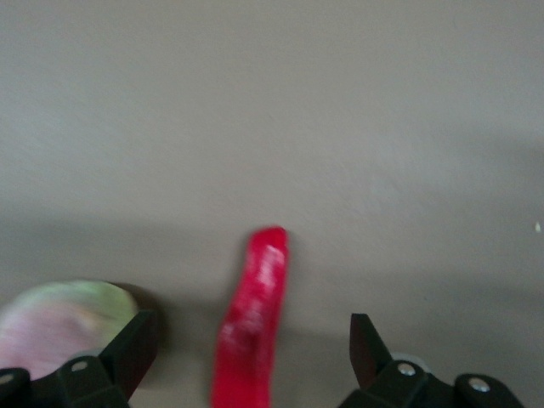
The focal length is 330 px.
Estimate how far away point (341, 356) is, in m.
0.24
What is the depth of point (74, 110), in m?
0.23
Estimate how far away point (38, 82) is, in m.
0.23
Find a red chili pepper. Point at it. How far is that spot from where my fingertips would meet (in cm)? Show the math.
Where the fingertips would meet: pixel (253, 332), depth ≈ 16.4 cm
Red chili pepper: pixel (252, 319), depth ≈ 20.8 cm
Ahead = object depth − fingertip depth = 20.8 − 16.4 = 4.4 cm
Right of the fingertips ≈ -0.3 cm
Down from the fingertips ≈ 0.8 cm
Straight-line distance = √(ahead² + right² + down²) = √(4.4² + (-0.3)² + 0.8²) = 4.5 cm
